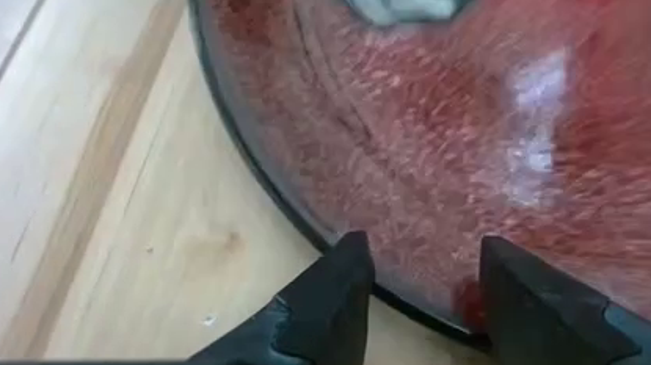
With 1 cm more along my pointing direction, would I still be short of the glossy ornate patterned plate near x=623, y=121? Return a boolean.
True
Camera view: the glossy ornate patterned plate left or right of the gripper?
Right.
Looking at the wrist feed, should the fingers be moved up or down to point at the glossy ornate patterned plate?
Up.
